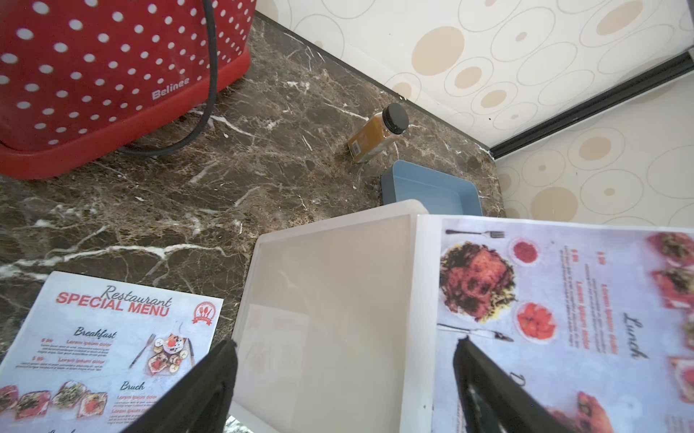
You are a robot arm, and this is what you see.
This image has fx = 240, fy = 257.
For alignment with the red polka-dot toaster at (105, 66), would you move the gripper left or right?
Left.
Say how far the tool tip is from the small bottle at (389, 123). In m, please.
0.322 m.
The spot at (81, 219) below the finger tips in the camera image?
No.
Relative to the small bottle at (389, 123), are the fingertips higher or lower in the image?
Lower.
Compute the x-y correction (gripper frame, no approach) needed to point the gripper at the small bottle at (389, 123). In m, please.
Right 0.066 m, up 0.041 m.
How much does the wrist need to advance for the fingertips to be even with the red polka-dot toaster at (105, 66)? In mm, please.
142 mm.
